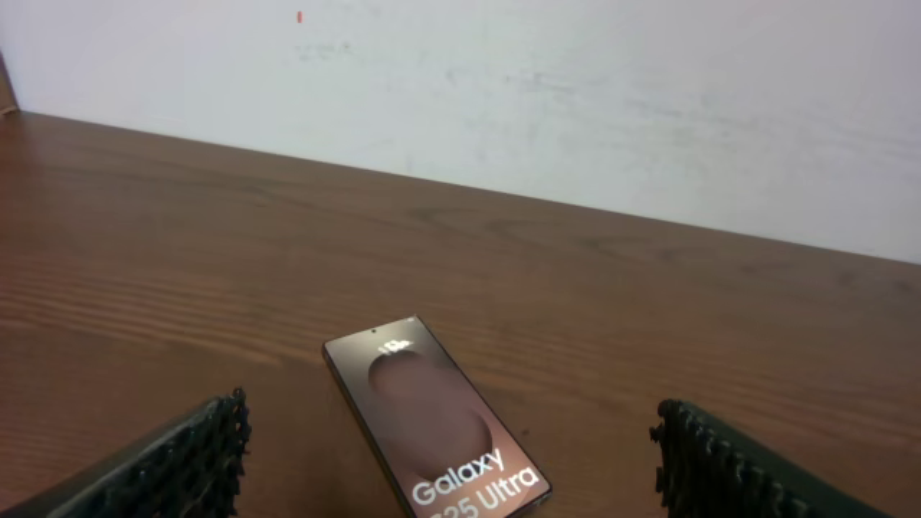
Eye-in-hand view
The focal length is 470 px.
end effector to the phone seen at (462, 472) axial (mm) ... 109
tool-frame up/down offset to the phone (mm; use signs: + is up) ... -147
